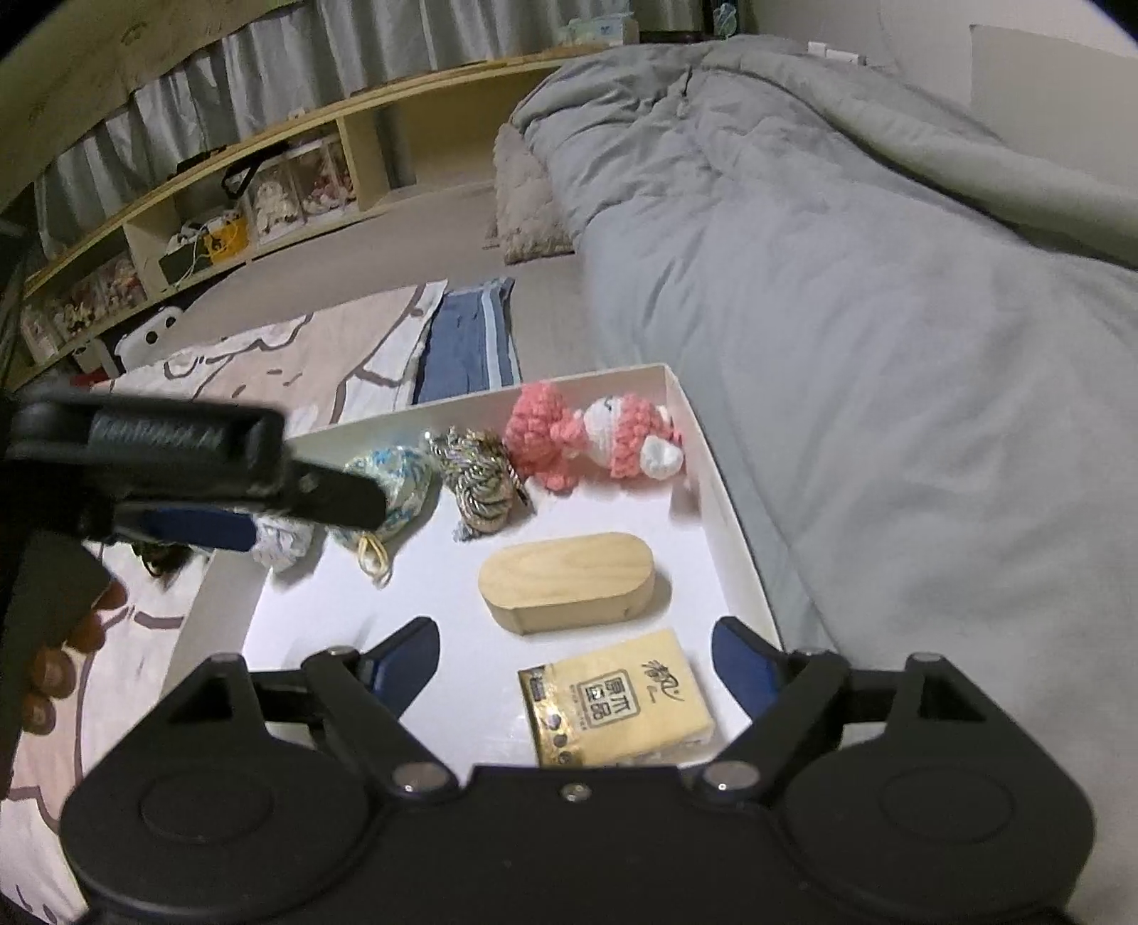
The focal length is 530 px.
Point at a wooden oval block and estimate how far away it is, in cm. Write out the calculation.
Location: (565, 585)
Opposite edges: (481, 595), (656, 572)
Apparent span = sqrt((656 - 481)^2 + (595 - 572)^2) = 177 px
Actual span ≈ 9.0 cm
Depth = focal length * actual span / apparent span = 530 * 9.0 / 177 = 26.9 cm
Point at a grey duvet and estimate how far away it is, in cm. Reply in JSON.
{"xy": [889, 356], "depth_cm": 20.4}
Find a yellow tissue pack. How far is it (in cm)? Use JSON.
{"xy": [614, 701], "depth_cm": 21.0}
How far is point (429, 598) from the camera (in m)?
0.30
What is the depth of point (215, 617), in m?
0.27
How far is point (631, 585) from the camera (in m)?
0.26
